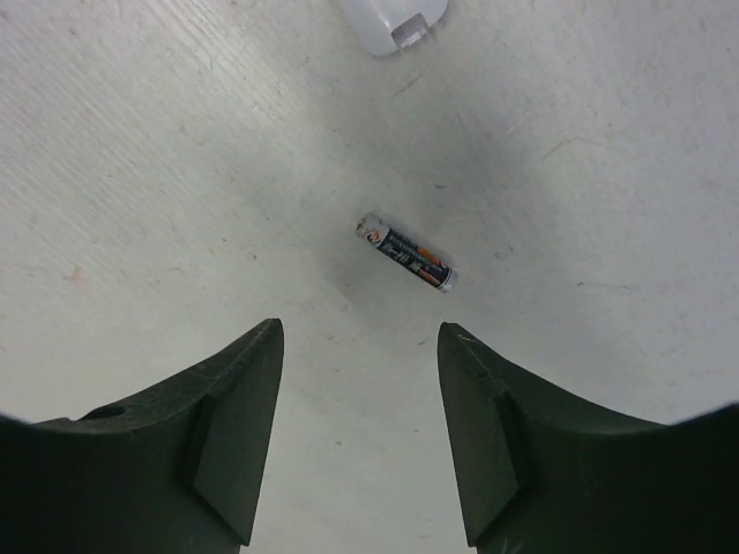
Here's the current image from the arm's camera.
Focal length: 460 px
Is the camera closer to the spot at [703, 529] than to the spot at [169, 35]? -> yep
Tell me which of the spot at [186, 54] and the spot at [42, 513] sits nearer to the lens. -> spot at [42, 513]
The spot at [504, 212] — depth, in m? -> 0.164
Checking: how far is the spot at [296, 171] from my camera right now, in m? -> 0.159
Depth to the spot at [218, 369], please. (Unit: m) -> 0.099
